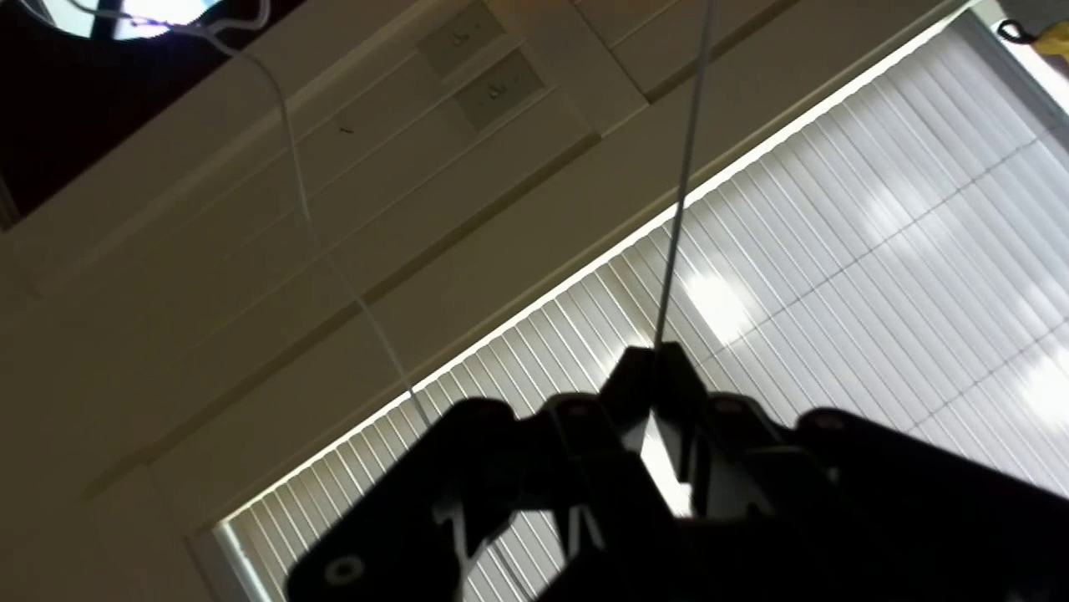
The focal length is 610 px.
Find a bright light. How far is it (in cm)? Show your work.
Location: (718, 303)
Edges: (701, 277), (740, 336)
Size in pixels = √((740 - 701)² + (336 - 277)²) = 71 px
Actual size ≈ 9.0 cm
Depth = focal length × actual size / size in pixels = 610 × 9.0 / 71 = 77.3 cm
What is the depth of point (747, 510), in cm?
10.4
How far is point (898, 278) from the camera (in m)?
0.767
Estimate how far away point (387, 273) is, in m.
0.861
